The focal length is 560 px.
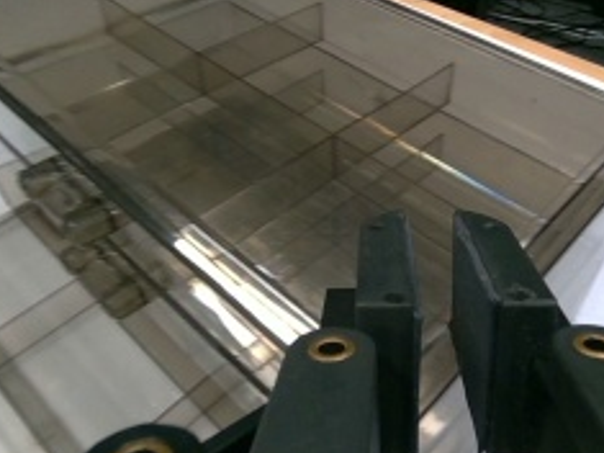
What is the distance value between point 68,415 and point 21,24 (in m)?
0.152

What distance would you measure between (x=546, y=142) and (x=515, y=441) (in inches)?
5.52

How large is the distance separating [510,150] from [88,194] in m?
0.141

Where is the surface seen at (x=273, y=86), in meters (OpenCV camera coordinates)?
(-0.011, -0.061, 0.247)

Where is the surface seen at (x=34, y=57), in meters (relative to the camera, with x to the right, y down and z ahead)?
(-0.108, -0.069, 0.246)

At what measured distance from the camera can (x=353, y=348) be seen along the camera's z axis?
68 millimetres

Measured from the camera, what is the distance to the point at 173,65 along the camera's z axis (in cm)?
22.7

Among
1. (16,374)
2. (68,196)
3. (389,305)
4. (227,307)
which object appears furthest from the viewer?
(16,374)

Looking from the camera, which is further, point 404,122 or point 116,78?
point 116,78

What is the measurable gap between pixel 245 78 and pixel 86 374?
0.131 m

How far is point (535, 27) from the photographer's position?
1760 millimetres

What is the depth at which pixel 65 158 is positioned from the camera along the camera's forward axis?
0.156 m

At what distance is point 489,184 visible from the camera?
0.673 ft

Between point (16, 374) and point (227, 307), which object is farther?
point (16, 374)

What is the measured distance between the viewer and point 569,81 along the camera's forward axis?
176 mm

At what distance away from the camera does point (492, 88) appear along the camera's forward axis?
0.644 feet

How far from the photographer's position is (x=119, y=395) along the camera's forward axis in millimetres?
219

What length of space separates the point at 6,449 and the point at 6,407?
0.016 metres

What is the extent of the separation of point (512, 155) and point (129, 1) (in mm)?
182

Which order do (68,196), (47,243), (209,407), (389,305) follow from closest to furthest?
1. (389,305)
2. (68,196)
3. (209,407)
4. (47,243)

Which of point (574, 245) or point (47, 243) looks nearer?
point (574, 245)

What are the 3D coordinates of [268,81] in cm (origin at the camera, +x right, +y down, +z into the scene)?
(-1.4, -6.3, 24.4)

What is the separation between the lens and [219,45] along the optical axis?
21.8 cm
